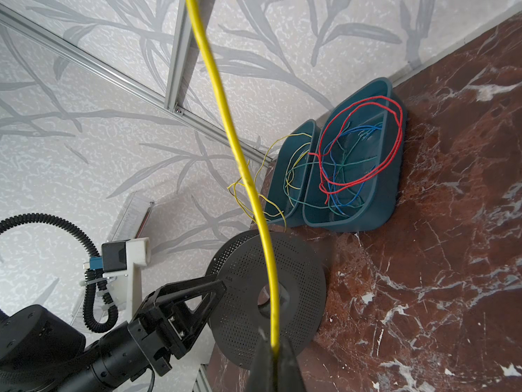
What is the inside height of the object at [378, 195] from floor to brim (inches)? 2.5 inches
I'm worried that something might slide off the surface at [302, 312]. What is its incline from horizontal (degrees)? 85°
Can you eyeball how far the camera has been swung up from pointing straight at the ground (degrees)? 70°
